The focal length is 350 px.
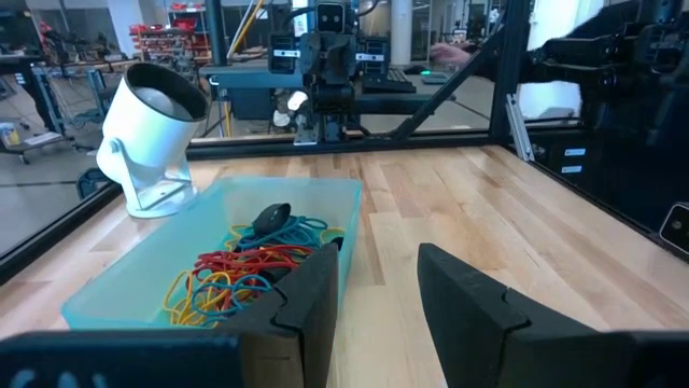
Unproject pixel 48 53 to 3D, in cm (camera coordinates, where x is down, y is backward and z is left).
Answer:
(-126.5, -303.5, 262.7)

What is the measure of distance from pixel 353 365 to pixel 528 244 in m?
0.232

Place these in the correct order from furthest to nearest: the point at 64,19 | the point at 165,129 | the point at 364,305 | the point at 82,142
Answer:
the point at 64,19 > the point at 82,142 > the point at 165,129 > the point at 364,305

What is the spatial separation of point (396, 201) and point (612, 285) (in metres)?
0.239

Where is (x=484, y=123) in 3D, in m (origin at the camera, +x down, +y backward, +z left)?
(-0.139, -0.656, -0.259)

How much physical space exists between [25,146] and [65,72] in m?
0.819

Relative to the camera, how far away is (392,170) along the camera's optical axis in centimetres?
53.4

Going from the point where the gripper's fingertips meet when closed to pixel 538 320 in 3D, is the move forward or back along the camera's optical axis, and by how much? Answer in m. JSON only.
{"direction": "back", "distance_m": 0.049}

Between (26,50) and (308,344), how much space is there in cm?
417.9

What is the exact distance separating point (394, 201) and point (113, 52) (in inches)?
152.68

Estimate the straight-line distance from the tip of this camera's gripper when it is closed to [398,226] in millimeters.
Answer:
299

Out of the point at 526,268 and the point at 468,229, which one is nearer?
the point at 526,268

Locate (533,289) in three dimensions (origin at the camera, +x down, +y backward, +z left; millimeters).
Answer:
(82, -307, -165)

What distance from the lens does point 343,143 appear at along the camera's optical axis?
1.976 feet

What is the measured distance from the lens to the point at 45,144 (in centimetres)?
273.1

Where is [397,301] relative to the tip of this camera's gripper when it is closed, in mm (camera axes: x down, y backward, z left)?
(71, -193, -33)

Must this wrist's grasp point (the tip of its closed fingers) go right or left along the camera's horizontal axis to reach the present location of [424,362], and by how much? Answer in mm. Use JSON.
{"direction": "right", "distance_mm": 45}

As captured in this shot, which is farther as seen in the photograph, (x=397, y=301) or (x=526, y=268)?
(x=526, y=268)

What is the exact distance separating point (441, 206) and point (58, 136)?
3541mm

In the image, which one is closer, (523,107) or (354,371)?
(354,371)

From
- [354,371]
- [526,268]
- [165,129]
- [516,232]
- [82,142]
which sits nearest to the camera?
[354,371]

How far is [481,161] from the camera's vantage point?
56.0 centimetres

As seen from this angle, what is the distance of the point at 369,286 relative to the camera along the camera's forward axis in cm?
32.1

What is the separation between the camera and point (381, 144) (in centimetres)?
60.4

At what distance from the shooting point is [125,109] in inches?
16.30

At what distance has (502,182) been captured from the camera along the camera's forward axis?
49.0 cm

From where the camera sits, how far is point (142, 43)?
305.8cm
